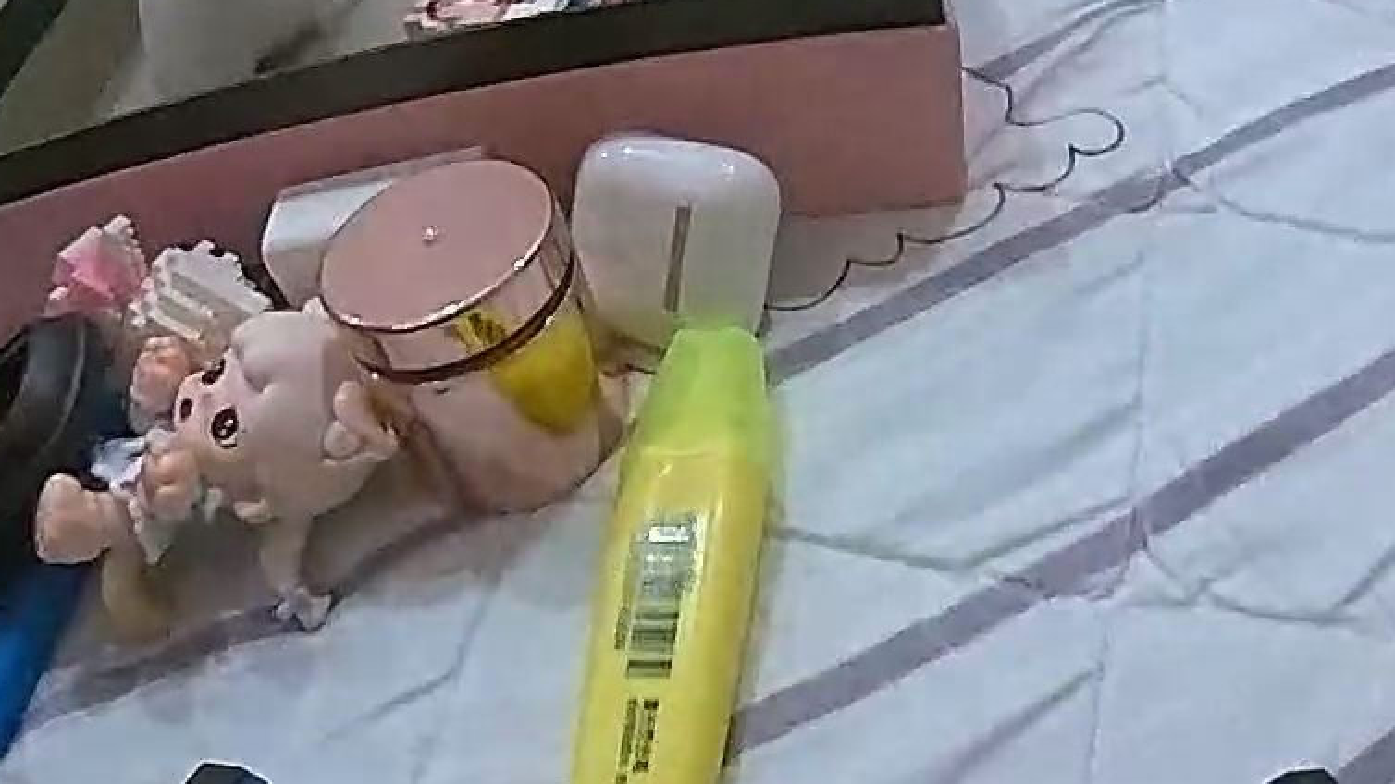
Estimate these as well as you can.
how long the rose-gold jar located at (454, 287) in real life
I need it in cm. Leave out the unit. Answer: 6.6
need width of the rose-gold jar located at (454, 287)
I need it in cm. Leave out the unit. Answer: 3.9
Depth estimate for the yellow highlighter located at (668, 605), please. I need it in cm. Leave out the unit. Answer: 18.2
